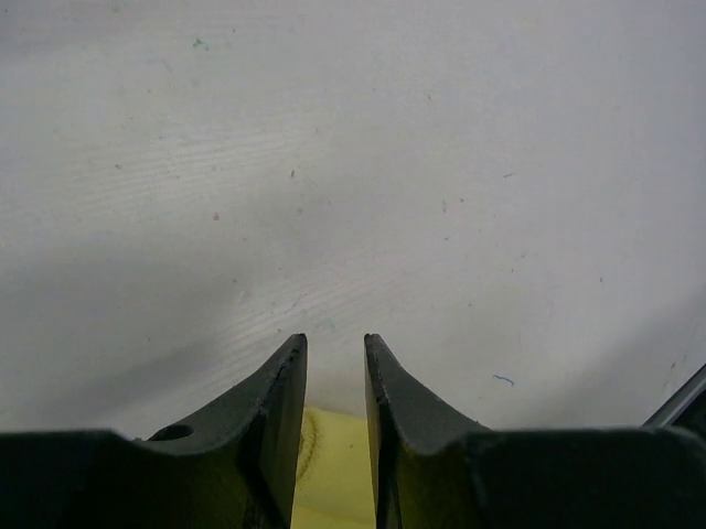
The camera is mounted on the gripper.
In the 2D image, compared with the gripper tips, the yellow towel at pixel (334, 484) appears lower.
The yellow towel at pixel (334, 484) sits 12.6 cm from the gripper's fingertips.
